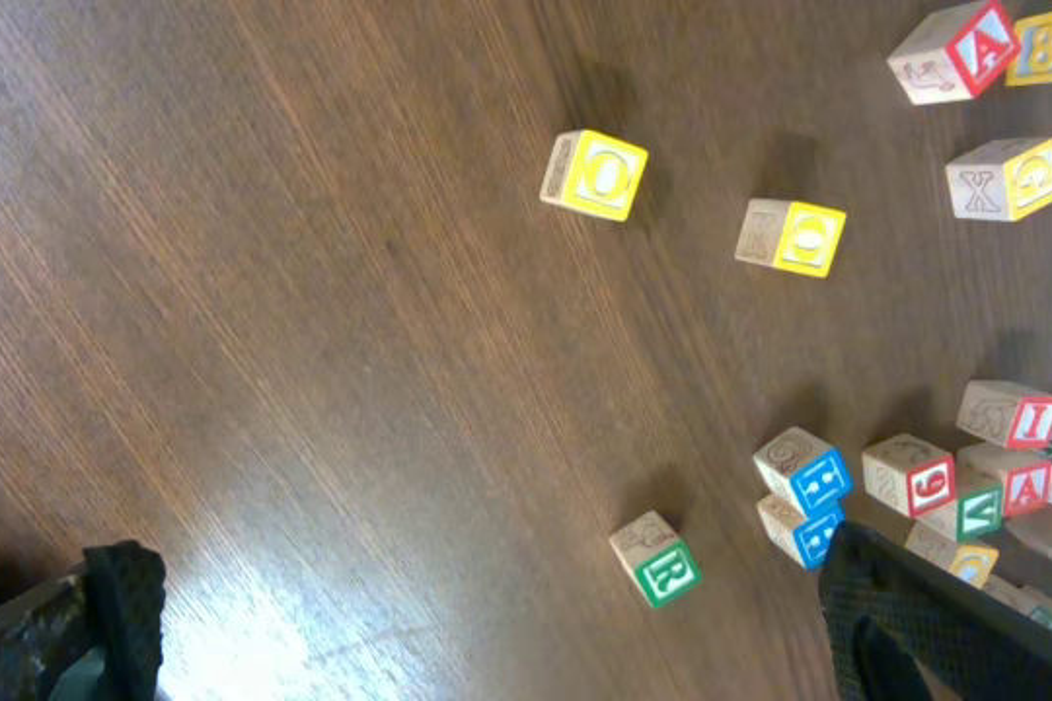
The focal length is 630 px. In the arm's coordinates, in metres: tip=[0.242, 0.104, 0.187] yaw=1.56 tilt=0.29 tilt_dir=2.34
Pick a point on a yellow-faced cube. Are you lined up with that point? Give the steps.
Yellow-faced cube: pixel (595, 172)
Spot straight below the gripper: (378, 316)
Gap right in the image ≈ 0.086 m
Gap up in the image ≈ 0.063 m
Image right, in the arm's axes = (cos(yaw), sin(yaw)) = (cos(1.56), sin(1.56)) = (0.011, 1.000)
Image up, in the arm's axes = (-sin(yaw), cos(yaw)) = (-1.000, 0.011)
Move = gap right × image right + gap up × image up = 0.086 × (0.011, 1.000) + 0.063 × (-1.000, 0.011) = (-0.062, 0.087) m
Target = tip + move = (0.242, 0.104) + (-0.062, 0.087) = (0.180, 0.191) m
Distance to move = √((-0.062)² + 0.087²) = 0.107 m
Lined up (within 0.02 m)? 0.107 ≥ 0.02, so no
